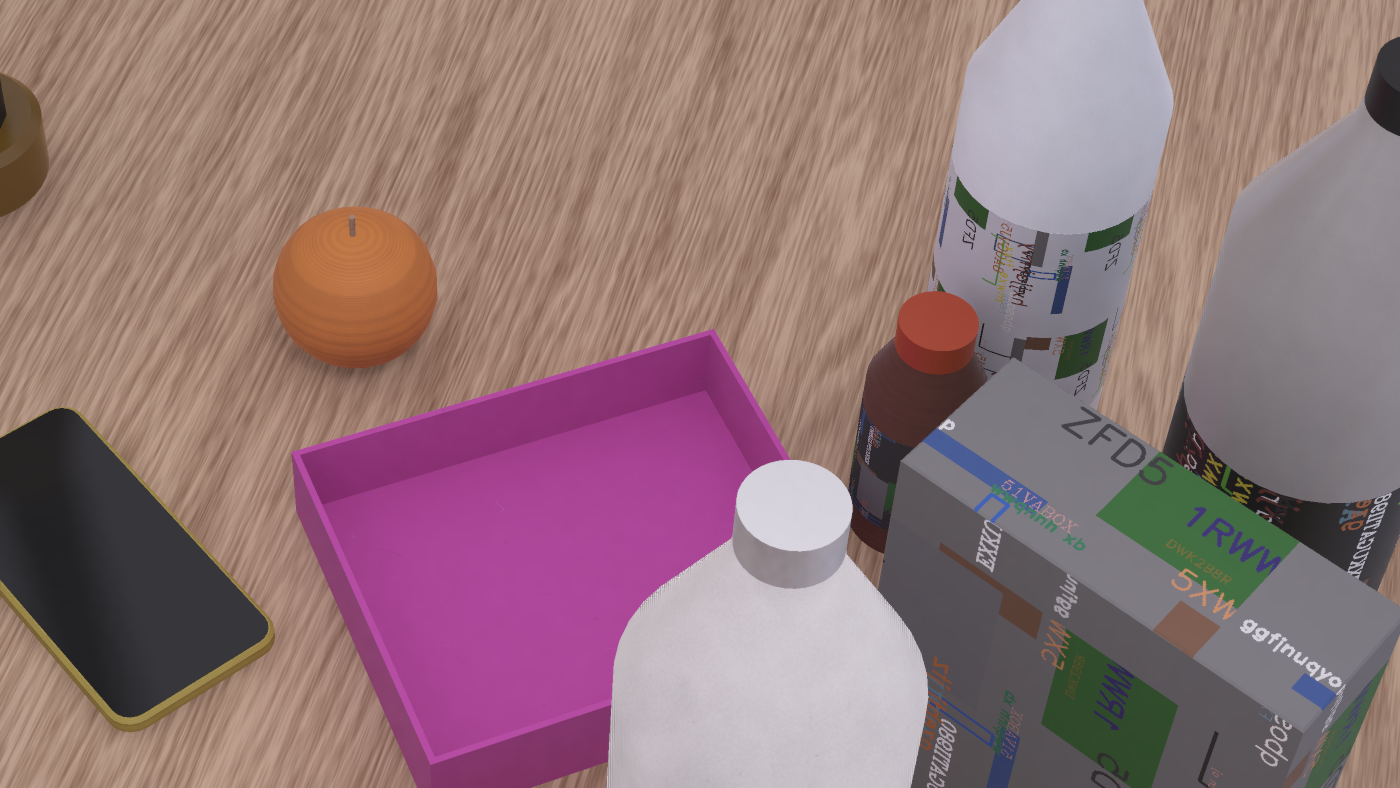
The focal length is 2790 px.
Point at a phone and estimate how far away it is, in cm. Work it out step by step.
Position in the image: (115, 576)
Edge pixels: (32, 631), (171, 511)
Size in pixels = sqrt((171 - 32)**2 + (631 - 511)**2) = 184 px
True size ~ 7.3 cm
Depth = focal length * true size / size in pixels = 2790 * 7.3 / 184 = 110.7 cm
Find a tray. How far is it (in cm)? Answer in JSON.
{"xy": [526, 549], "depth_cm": 109.0}
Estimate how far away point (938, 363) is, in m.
1.026
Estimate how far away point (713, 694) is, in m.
0.739
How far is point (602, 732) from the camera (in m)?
1.015
